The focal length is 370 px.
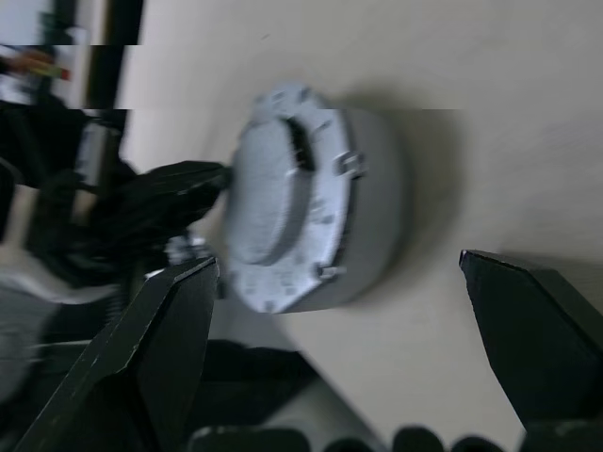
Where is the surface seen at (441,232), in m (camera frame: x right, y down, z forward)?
(0.047, 0.002, 0.121)

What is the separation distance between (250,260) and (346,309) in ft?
0.145

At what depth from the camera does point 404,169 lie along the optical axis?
0.134 m

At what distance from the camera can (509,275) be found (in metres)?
0.079

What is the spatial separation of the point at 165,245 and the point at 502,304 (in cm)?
14.9

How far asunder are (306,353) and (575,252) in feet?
0.358

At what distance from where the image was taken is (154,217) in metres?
0.166

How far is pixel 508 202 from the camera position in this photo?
10.5 cm

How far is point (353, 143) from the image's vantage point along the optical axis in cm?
11.3

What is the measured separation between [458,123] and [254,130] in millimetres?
75

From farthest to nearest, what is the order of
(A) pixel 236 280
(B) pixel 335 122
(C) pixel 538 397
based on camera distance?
1. (A) pixel 236 280
2. (B) pixel 335 122
3. (C) pixel 538 397

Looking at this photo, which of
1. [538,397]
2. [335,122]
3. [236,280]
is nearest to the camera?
[538,397]

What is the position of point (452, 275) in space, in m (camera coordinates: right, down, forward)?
(0.049, 0.015, 0.116)

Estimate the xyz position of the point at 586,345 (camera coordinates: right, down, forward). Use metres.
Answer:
(0.048, 0.020, 0.061)

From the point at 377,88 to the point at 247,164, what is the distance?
62mm

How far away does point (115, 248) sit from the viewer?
0.572ft

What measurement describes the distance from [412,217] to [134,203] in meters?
0.121

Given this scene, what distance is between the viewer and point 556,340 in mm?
65

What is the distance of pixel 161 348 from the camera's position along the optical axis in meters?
0.064

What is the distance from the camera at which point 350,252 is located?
11.4 centimetres

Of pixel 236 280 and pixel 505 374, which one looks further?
pixel 236 280

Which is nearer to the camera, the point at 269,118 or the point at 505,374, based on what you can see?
the point at 505,374

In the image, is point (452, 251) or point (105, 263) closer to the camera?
point (452, 251)
